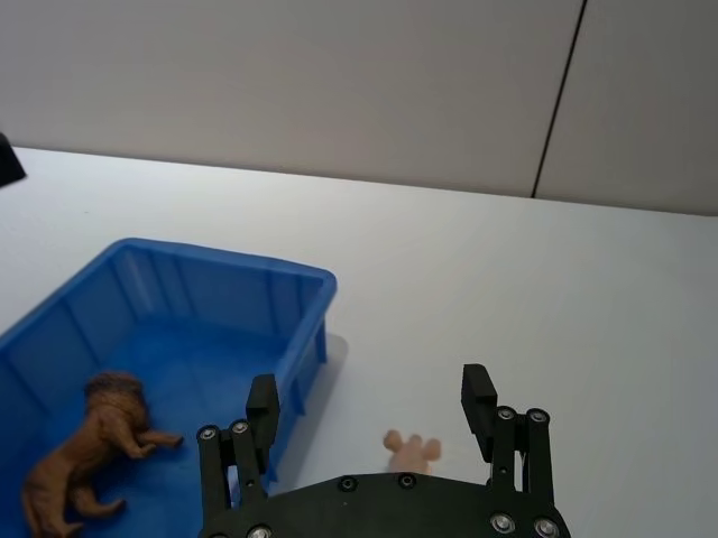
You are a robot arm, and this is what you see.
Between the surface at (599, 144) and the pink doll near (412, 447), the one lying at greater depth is the surface at (599, 144).
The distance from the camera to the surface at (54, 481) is two hundred thirty-eight millimetres.
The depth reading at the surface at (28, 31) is five hundred thirty-five millimetres.
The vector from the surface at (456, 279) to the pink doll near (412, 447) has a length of one hundred eighty millimetres.
